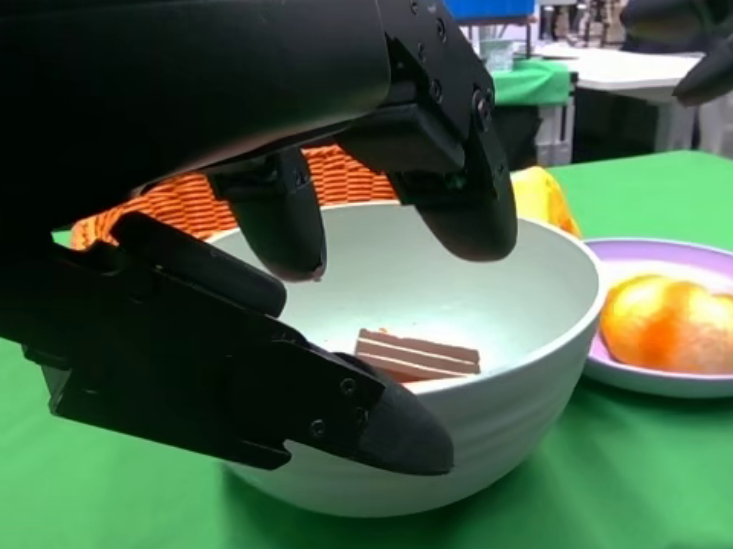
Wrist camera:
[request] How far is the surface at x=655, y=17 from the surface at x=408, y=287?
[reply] 19.8 centimetres
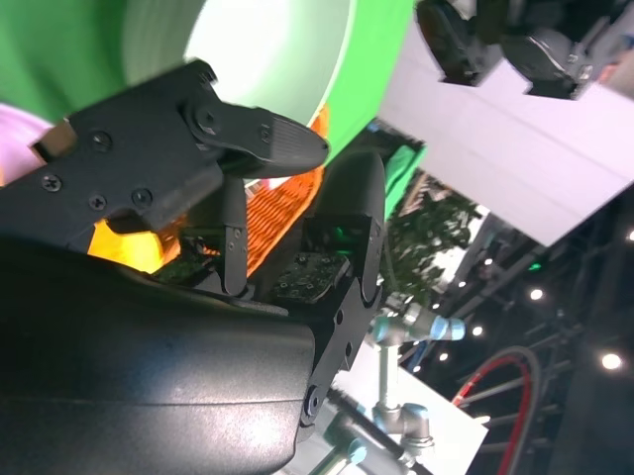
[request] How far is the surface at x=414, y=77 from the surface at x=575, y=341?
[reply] 327.7 centimetres
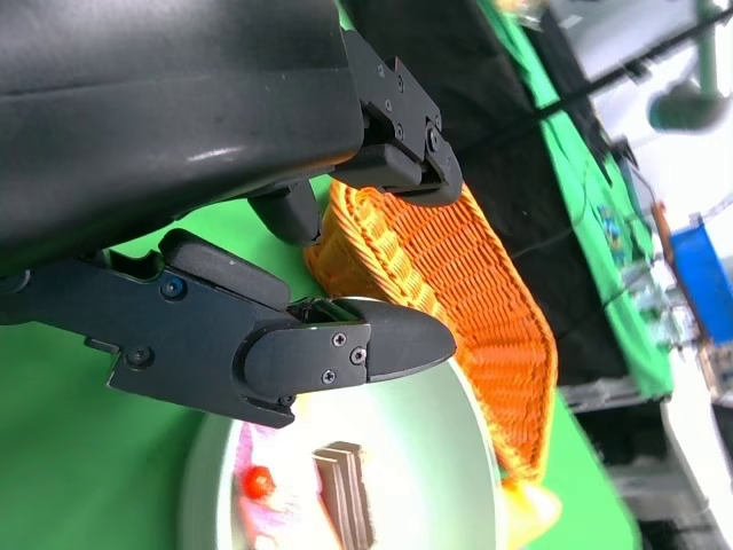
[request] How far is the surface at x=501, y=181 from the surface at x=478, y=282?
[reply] 47.9 centimetres
